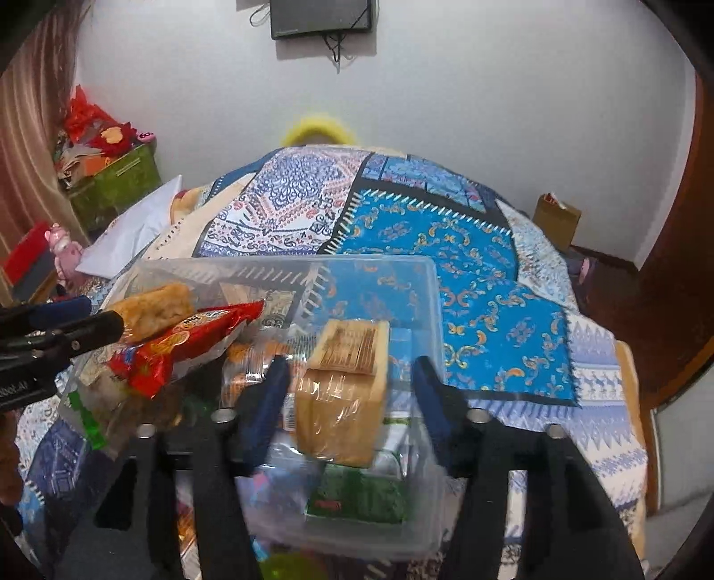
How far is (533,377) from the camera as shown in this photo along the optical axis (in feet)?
0.590

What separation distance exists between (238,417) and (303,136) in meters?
1.258

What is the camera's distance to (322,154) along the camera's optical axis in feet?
1.349

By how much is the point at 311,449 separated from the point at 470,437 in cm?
8.1

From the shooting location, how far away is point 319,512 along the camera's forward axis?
0.123m

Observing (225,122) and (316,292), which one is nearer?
(316,292)

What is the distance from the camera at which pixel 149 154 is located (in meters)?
1.095

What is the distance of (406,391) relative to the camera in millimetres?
182

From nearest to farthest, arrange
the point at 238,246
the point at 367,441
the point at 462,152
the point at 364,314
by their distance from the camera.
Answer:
1. the point at 367,441
2. the point at 364,314
3. the point at 238,246
4. the point at 462,152

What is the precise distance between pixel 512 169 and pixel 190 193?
1262 mm

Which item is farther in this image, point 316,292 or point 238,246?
point 238,246

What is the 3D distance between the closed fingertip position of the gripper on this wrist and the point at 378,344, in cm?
2.0

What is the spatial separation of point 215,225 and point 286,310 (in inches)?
6.69

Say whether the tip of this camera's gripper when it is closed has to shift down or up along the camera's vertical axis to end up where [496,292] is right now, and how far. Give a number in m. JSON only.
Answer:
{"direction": "up", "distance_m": 0.040}

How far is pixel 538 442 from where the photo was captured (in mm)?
61

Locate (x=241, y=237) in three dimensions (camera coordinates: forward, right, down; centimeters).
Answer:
(32.0, -13.3, -7.3)

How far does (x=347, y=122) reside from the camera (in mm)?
1005

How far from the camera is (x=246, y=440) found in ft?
0.222

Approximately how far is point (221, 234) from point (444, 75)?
1064 mm

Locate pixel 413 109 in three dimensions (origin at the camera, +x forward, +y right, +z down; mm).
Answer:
(923, 263, -761)

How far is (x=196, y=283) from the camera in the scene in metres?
0.275

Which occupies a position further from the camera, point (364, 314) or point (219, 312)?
point (364, 314)

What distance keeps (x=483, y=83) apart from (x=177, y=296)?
4.023ft

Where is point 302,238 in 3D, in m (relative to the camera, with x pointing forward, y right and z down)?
(0.302, -0.052, -0.065)

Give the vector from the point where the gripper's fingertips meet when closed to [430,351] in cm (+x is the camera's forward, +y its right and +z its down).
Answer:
(0.0, 3.9, -0.9)

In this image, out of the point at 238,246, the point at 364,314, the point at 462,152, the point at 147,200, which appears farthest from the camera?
the point at 462,152

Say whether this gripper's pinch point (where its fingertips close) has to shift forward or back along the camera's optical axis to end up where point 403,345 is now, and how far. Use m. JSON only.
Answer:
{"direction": "forward", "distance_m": 0.075}
